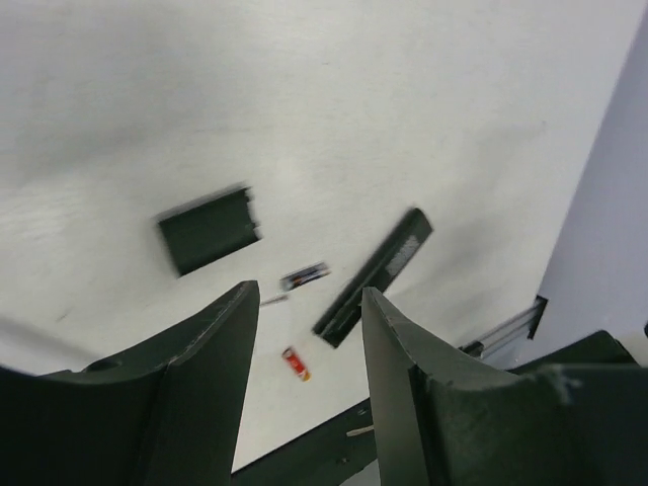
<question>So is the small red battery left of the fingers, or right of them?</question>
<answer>left</answer>
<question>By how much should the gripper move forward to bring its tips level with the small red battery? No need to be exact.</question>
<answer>65 millimeters</answer>
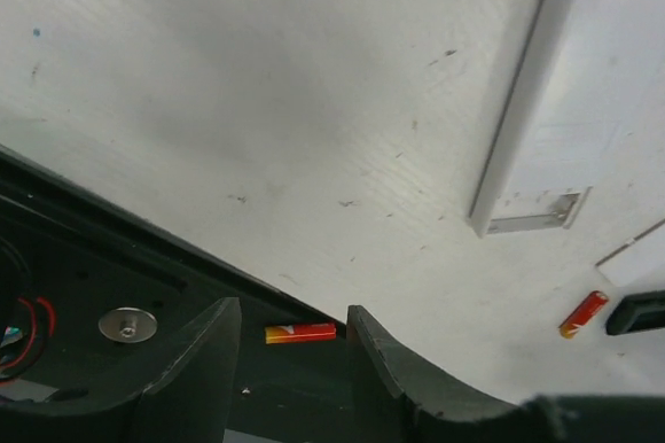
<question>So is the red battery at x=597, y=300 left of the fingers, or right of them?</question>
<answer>right</answer>
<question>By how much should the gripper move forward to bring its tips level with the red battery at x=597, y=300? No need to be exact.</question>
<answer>93 millimeters</answer>
